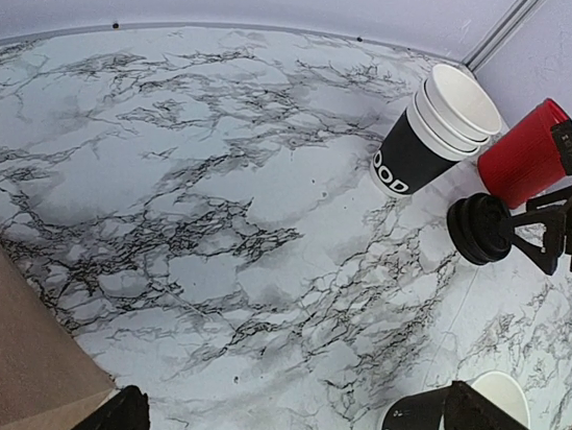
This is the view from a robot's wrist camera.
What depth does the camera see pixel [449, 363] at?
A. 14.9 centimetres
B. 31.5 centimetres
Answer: B.
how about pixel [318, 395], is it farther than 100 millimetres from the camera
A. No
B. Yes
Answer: B.
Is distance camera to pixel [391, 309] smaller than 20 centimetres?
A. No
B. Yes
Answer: A.
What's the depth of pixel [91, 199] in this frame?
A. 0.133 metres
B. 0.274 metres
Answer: B.
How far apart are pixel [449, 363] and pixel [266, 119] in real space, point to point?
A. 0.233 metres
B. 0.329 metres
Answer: B.
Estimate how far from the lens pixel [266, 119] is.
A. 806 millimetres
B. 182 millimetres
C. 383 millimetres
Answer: C.
